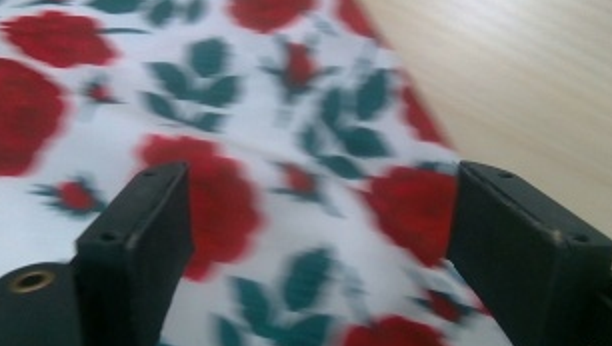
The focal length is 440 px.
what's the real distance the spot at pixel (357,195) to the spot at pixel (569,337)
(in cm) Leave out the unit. 7.4
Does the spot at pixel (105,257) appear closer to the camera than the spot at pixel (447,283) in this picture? Yes
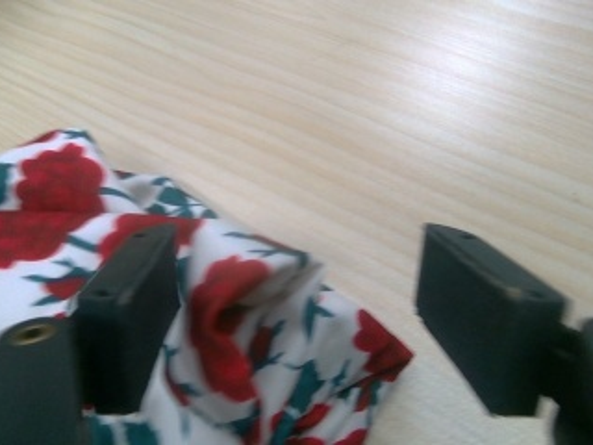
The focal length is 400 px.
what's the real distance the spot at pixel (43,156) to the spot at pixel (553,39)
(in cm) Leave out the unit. 25.1
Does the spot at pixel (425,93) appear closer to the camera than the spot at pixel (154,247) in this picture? No
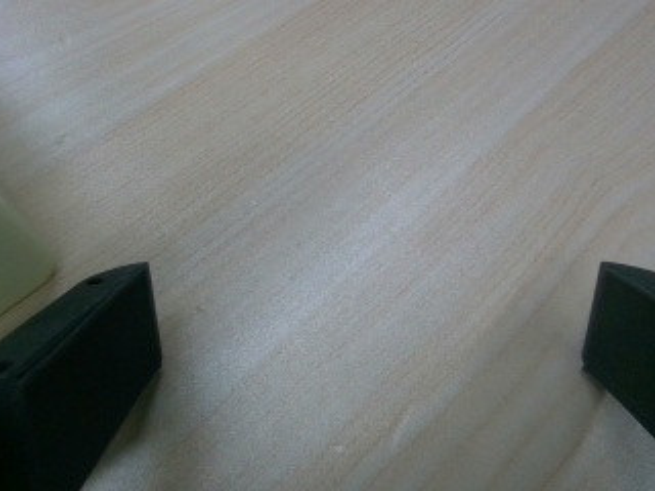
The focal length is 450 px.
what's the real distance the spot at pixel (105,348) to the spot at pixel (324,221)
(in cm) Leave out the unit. 6.1
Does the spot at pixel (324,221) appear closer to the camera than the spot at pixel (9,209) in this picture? No
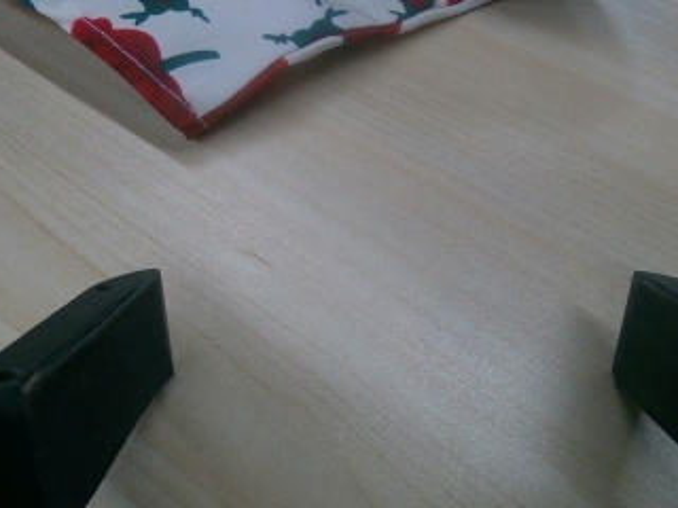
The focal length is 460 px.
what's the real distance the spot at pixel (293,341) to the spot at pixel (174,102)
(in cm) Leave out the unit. 6.5
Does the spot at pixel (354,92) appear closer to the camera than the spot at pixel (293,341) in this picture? No
